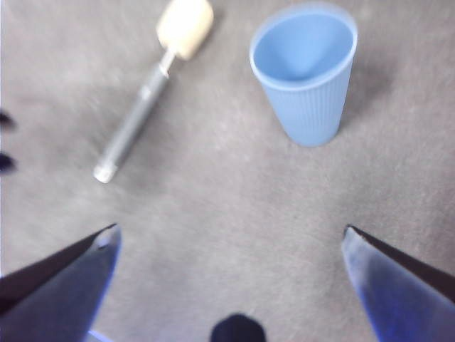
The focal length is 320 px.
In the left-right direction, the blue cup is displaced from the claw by 6.4 centimeters to the right.
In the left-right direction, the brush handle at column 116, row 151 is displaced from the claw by 14.1 centimeters to the left.
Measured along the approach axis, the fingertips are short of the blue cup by 19.7 centimeters.
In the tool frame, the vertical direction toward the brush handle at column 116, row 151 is down.
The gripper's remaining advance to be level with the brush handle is 25.7 centimeters.
